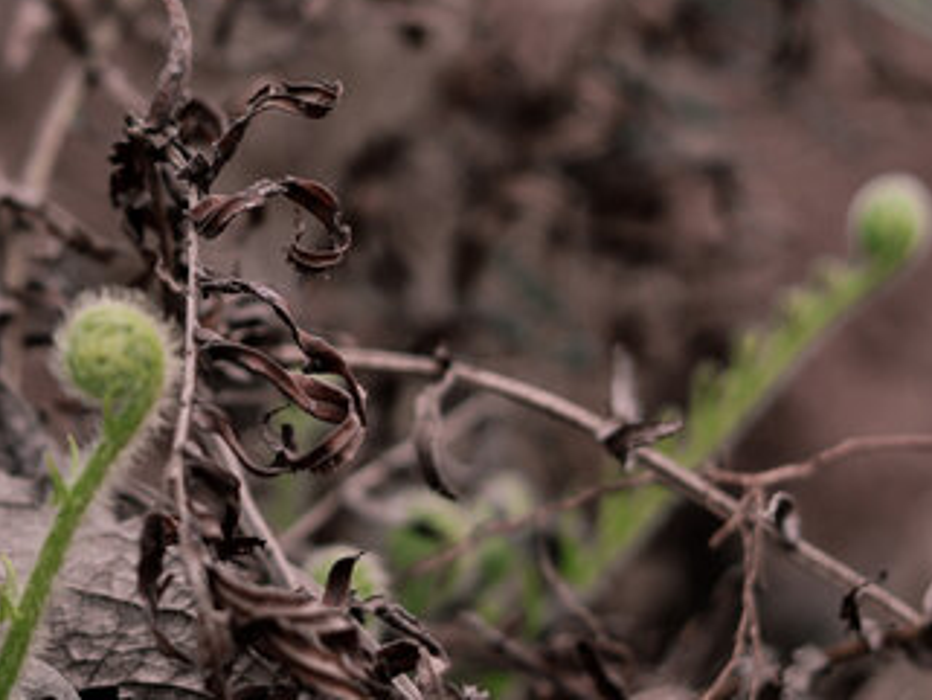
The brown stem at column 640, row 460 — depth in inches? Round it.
Somewhere near 14 inches.
